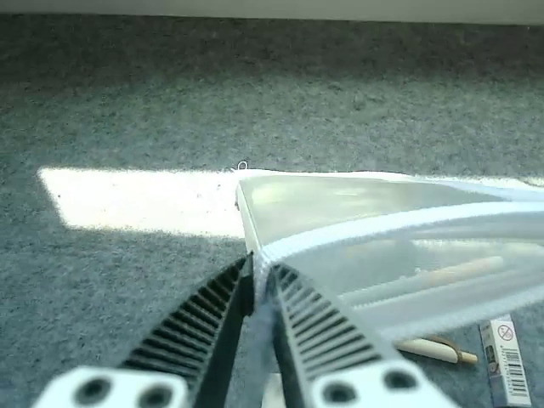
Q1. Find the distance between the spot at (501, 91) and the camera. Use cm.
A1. about 39.7 centimetres

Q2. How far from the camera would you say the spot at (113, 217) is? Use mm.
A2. about 304 millimetres

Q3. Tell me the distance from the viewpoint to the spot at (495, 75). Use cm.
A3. about 41.0 centimetres

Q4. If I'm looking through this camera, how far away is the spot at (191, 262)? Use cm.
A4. about 28.5 centimetres

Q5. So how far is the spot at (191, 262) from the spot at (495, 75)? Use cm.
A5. about 37.0 centimetres

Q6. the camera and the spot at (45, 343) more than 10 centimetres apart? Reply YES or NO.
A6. YES

